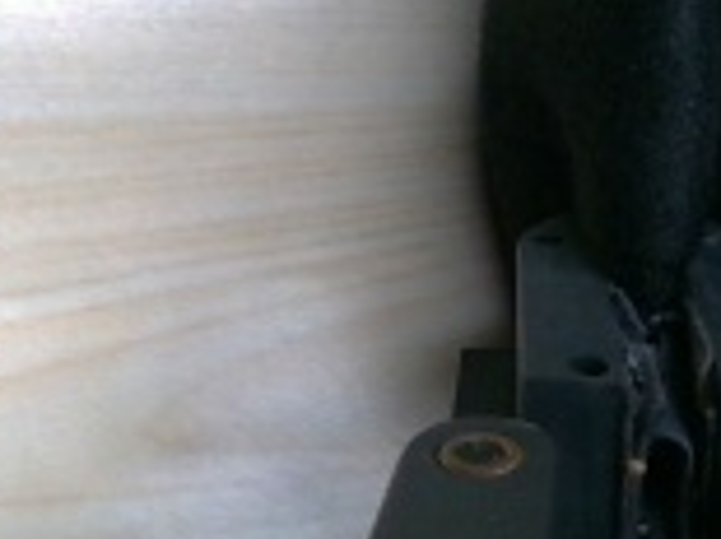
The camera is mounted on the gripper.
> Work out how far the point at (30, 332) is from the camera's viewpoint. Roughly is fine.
About 5 in.
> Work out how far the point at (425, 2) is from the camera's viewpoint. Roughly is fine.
About 5 in.
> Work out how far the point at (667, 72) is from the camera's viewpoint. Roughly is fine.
About 4 in.
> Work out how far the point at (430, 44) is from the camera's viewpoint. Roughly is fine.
About 5 in.
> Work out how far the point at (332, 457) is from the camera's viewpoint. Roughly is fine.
About 5 in.
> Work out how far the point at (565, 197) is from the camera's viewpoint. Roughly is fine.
About 5 in.
